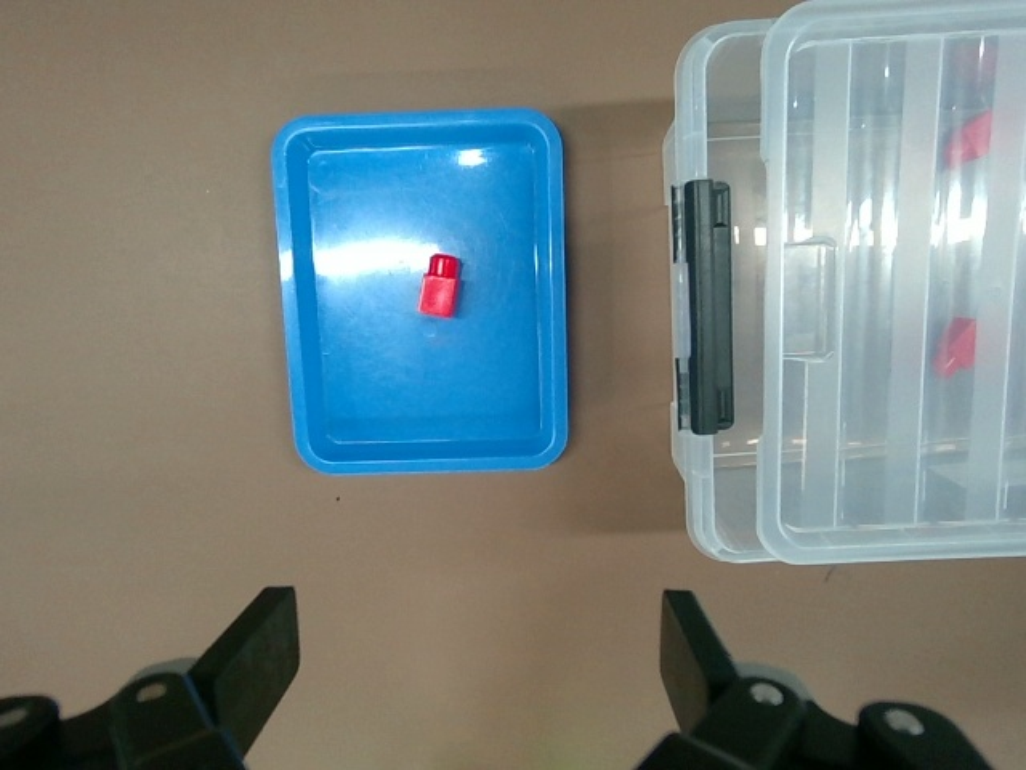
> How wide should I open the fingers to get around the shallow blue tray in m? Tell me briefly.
Somewhere near 0.268 meters.
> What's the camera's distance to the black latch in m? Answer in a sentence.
The black latch sits about 0.427 meters away.
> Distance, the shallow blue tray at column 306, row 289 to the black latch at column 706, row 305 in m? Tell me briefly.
0.373 meters
